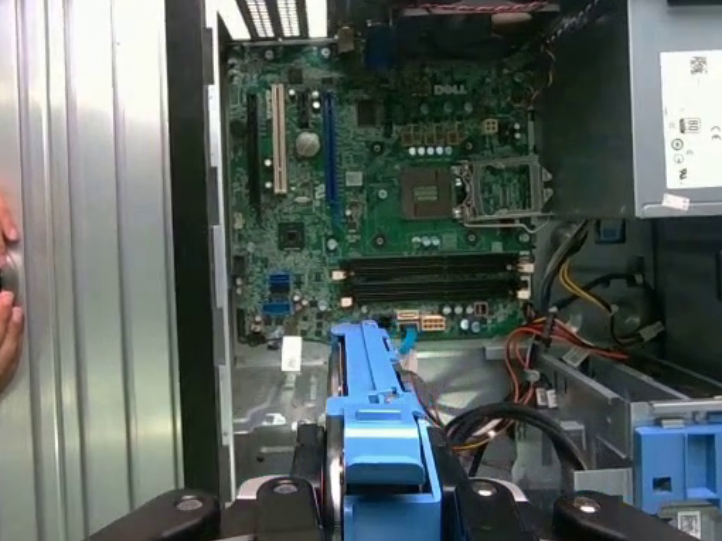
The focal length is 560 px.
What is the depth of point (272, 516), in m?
0.099
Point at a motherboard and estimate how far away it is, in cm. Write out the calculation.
Pixel: (387, 191)
Edges: (383, 67), (389, 329)
Span in pixels = √((389 − 383)² + (329 − 67)²) = 262 px
Real span ≈ 21.1 cm
Depth = focal length × real span ÷ span in pixels = 560 × 21.1 ÷ 262 = 45.1 cm
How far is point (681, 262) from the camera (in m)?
0.432
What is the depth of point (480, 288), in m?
0.453
